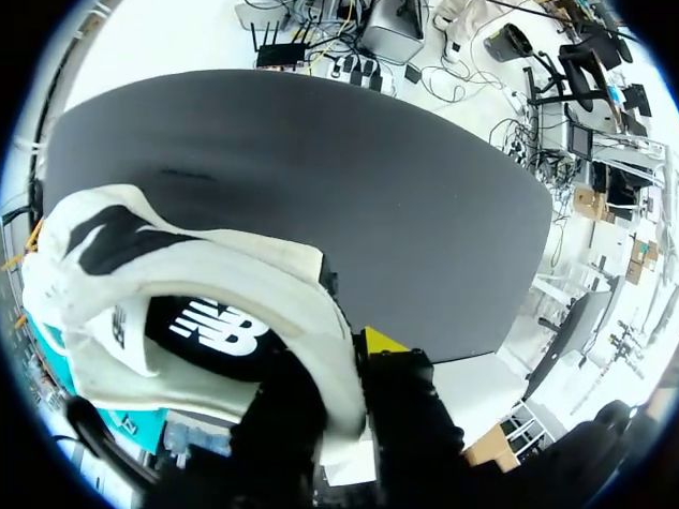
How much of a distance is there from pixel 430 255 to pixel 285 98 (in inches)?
10.84

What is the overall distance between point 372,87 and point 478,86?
2.563 ft

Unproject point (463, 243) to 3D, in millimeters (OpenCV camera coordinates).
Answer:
(185, -15, 301)

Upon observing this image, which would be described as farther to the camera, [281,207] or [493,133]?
[493,133]

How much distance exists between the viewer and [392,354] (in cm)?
8.5

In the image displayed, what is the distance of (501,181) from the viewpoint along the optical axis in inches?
10.97

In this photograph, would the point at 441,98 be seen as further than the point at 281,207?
Yes

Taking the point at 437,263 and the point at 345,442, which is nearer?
the point at 345,442

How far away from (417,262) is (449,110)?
108.8 centimetres

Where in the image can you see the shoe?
[202, 308]

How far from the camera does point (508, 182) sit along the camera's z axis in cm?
28.1

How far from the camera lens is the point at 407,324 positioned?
1.082ft

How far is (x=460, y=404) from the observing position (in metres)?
0.270

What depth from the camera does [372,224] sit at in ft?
0.884

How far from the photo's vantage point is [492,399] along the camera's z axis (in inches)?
10.72

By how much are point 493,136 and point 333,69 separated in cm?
101.2

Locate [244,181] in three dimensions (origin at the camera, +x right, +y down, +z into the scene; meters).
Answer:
(-0.109, -0.082, 0.231)

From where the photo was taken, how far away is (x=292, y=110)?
21.3 centimetres
